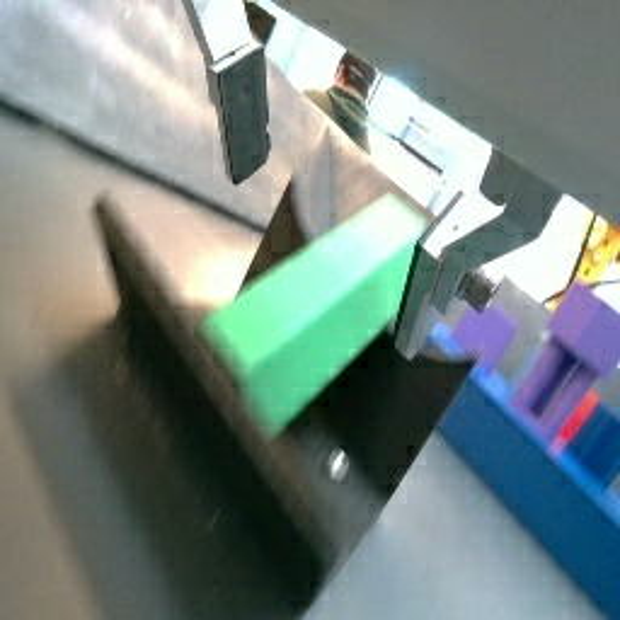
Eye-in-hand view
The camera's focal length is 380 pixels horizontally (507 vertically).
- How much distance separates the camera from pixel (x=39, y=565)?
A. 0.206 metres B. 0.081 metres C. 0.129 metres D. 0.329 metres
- B.
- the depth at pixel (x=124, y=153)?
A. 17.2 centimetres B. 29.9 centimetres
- B.
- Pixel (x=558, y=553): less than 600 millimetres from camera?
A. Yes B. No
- A.
